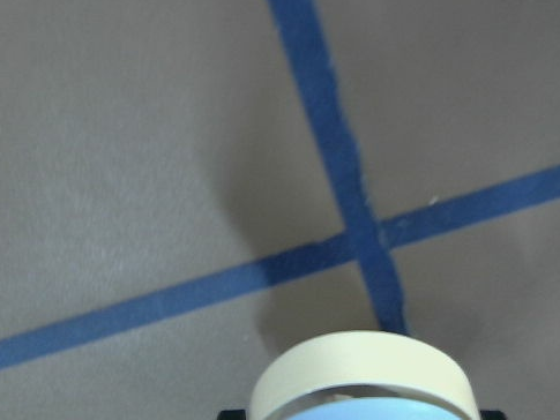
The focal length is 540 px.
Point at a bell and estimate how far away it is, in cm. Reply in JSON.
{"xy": [357, 374], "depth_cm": 12.2}
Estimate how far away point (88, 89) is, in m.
0.138
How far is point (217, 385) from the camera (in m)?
0.178
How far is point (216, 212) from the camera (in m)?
0.153
